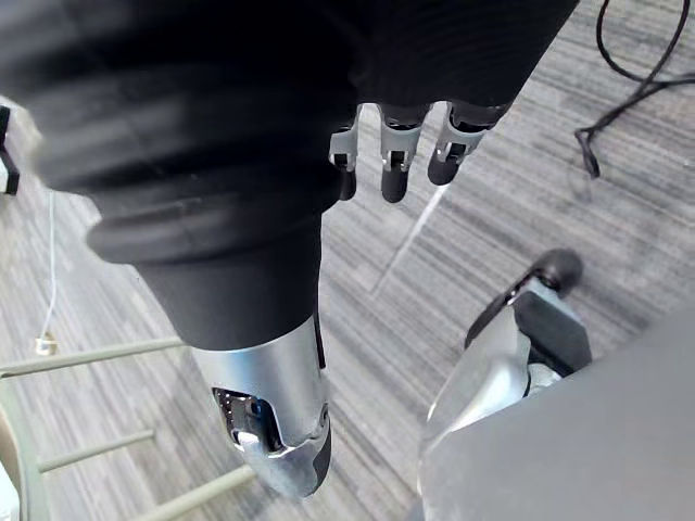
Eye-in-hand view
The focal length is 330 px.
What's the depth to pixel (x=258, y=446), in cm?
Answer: About 7.3 centimetres.
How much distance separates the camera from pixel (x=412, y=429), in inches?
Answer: About 21.2 inches.
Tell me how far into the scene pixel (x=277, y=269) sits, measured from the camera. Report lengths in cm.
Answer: About 6.0 centimetres.
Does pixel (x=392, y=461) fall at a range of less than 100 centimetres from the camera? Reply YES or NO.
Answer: YES.
